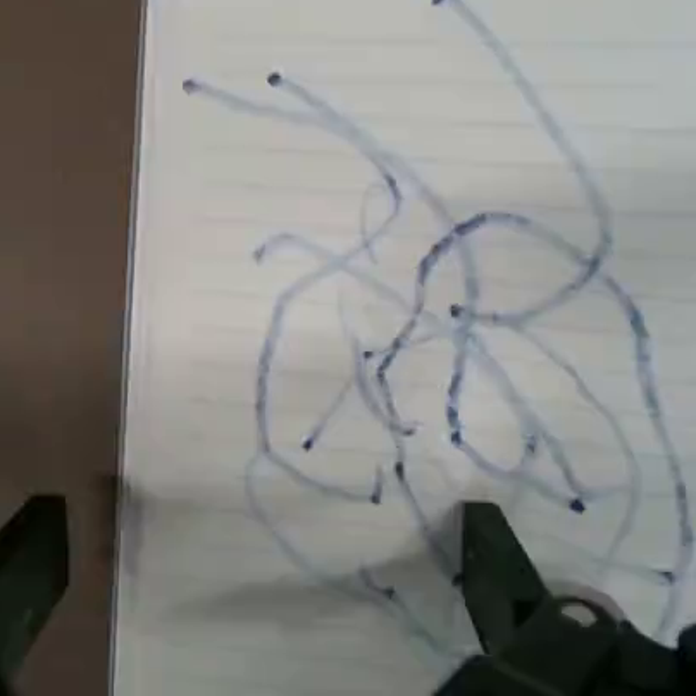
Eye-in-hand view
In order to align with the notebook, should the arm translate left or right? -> right
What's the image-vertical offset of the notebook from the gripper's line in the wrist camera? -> up 6.5cm
